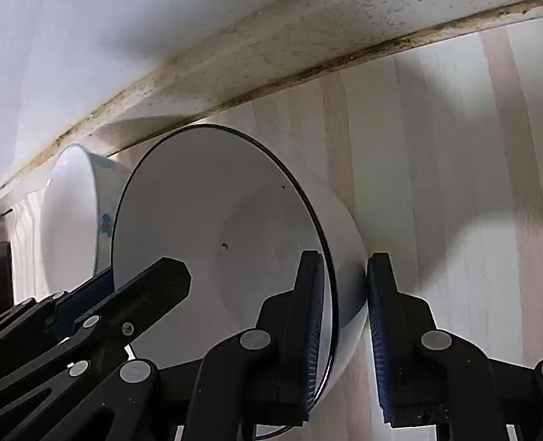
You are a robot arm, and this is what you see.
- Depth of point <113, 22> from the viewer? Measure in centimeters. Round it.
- 13 cm
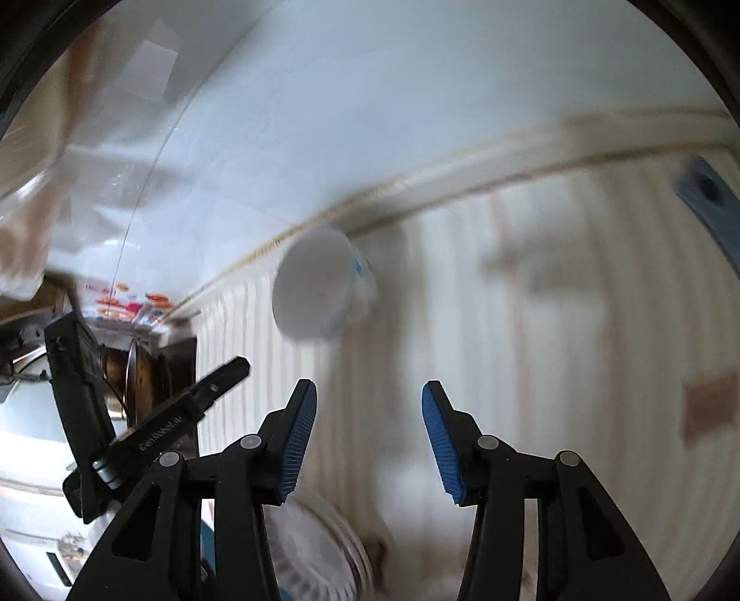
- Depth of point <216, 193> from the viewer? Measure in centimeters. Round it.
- 21 cm
